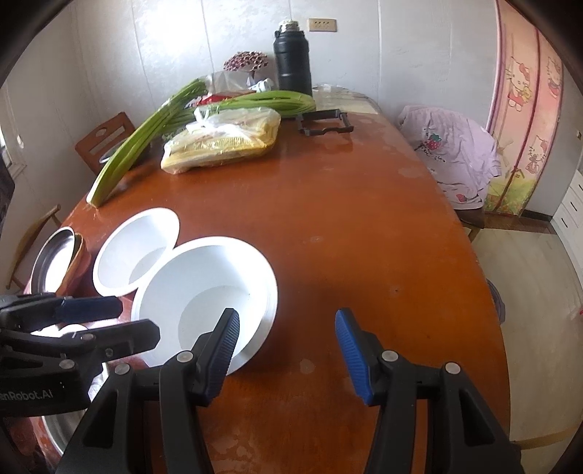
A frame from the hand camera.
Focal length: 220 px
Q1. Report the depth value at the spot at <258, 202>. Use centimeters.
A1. Around 27.9 centimeters

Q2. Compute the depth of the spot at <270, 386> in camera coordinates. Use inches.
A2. Around 5.7 inches

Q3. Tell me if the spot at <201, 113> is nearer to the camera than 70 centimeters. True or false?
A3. True

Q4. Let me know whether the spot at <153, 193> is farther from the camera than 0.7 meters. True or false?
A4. False

